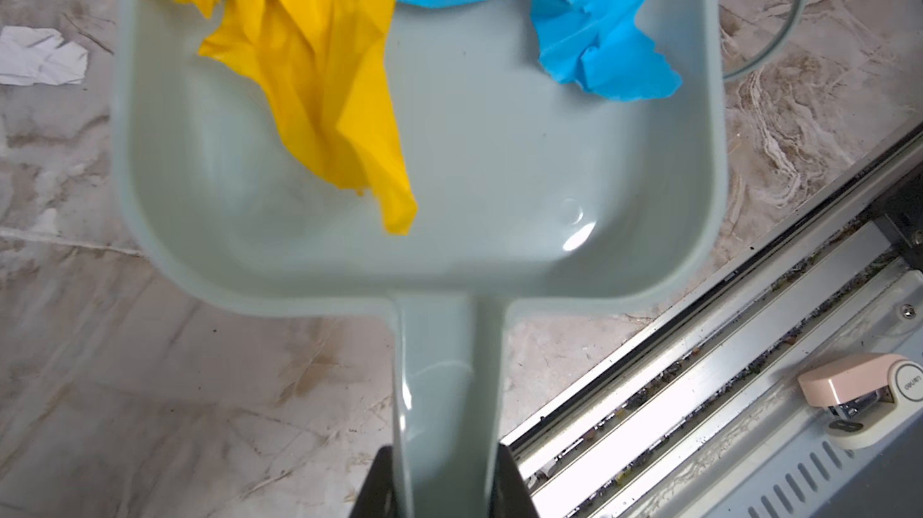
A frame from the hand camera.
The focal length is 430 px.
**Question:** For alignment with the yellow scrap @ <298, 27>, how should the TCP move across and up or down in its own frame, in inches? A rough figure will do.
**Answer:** left by 1; up by 3

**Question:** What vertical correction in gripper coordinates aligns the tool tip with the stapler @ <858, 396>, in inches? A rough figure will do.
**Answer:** down by 5

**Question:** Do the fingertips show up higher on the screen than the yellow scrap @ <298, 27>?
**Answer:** no

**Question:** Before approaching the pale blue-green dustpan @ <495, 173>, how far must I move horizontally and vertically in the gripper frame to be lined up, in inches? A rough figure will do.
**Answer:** right by 1; up by 2

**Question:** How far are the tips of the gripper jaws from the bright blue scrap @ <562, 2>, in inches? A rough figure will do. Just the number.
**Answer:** 4

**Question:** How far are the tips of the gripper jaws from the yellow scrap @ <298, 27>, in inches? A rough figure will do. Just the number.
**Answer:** 4

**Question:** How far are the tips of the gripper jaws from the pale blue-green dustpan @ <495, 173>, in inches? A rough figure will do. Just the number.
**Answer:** 3

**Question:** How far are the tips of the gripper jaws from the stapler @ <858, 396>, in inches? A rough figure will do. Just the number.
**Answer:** 12

